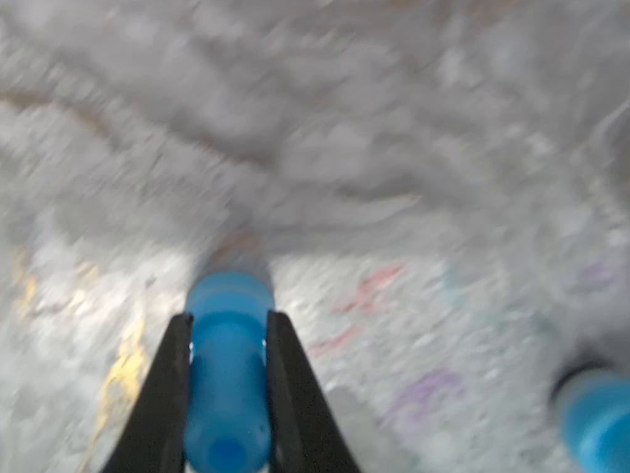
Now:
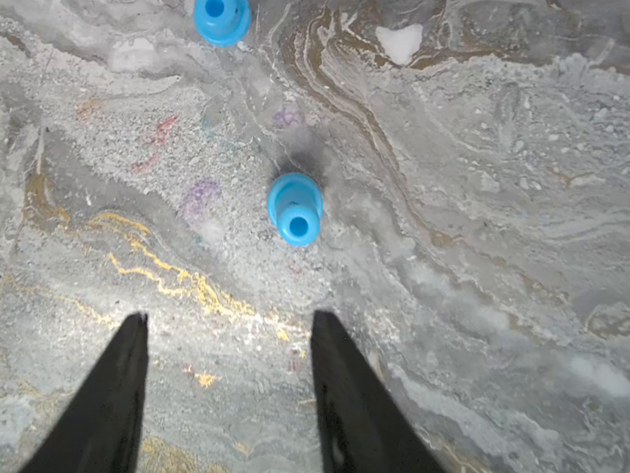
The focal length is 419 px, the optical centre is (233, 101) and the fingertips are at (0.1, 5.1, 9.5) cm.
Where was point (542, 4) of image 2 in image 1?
out of view
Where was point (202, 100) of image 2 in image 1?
[452, 240]
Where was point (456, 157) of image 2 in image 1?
out of view
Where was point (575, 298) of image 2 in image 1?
out of view
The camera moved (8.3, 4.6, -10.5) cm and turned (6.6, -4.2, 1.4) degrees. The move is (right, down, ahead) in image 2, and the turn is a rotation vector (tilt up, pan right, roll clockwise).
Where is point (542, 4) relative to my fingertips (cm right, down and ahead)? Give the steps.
Same point in image 1: out of view, so can't triangulate
Estimated depth ≈ 19.1 cm
Right of the camera ≈ 14.2 cm
Down from the camera ≈ -4.1 cm
Offset = (right, down, depth) - fingertips = (14.2, -4.1, 19.1) - (0.1, 5.1, 9.5) = (14.1, -9.2, 9.6) cm
Would closing now pinch that exact spot? no
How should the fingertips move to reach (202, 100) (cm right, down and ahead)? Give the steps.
Same point in image 1: (452, 240)
Lens distortion: small
Without the rotation = (452, 240) rotated by (-6.6, 4.2, -1.4) degrees = (509, 297)
Disparity in x = 509 - 202 = 307 px
Pixels from centre = 509 - 233 = 276 px
Depth = (focal length · move right - pixels from centre · move ahead) / disparity = (419 · 8.3 - 276 · (-10.5)) / 307 = (3477.7 - (-2898)) / 307 = 6375.7 / 307 = 20.8 cm
Right of the camera = (x - centre x) · depth / focal length = (202 - 233) · 20.8 / 419 = -1.5 cm
Down from the camera = (y - centre y) · depth / focal length = (100 - 101) · 20.8 / 419 = 0.0 cm
Offset = (right, down, depth) - fingertips = (-1.5, 0.0, 20.8) - (0.1, 5.1, 9.5) = (-1.6, -5.1, 11.3) cm
Would closing now pinch that exact spot? no
